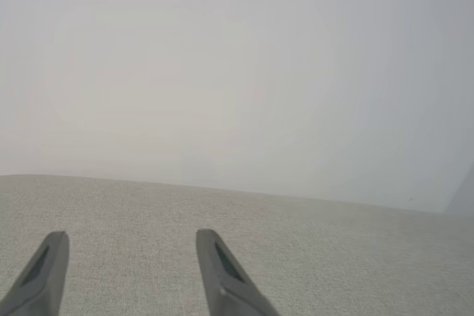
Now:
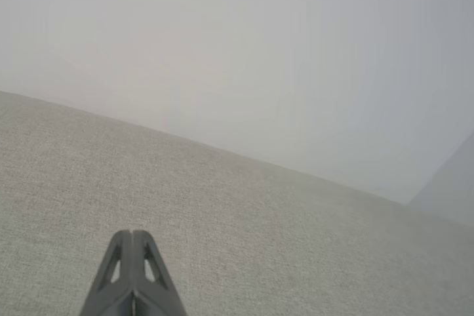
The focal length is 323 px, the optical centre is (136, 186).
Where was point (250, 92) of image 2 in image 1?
[261, 129]
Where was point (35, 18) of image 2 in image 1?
[50, 102]
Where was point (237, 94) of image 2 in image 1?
[248, 133]
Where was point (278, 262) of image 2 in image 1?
[317, 307]
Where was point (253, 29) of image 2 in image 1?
[250, 73]
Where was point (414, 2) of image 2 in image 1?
[402, 17]
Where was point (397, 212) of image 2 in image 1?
[434, 228]
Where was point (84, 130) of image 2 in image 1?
[109, 200]
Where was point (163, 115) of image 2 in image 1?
[181, 165]
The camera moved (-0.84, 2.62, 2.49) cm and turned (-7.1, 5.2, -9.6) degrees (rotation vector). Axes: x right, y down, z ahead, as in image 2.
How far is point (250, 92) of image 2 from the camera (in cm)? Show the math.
Same point in image 1: (261, 129)
Lens distortion: small
Without the rotation = (261, 129) rotated by (7.1, -5.2, 9.6) degrees = (242, 109)
Parallax in y = 109 - 92 = 17 px
Pixels from centre = 109 - 186 = -77 px
Depth = (focal length * move down - pixels from centre * move ahead) / parallax = (323 * 2.62 - (-77) * 2.49) / 17 = (846.26 - (-191.73)) / 17 = 1037.99 / 17 = 61.1 cm
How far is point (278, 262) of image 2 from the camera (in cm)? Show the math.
Same point in image 1: (317, 307)
Lens distortion: small
Without the rotation = (317, 307) rotated by (7.1, -5.2, 9.6) degrees = (257, 283)
Parallax in x = 257 - 278 = -21 px
Pixels from centre = 257 - 136 = 121 px
Depth = (focal length * move right - pixels from centre * move ahead) / parallax = (323 * (-0.84) - 121 * 2.49) / (-21) = (-271.32 - 301.29) / (-21) = -572.61 / (-21) = 27.3 cm
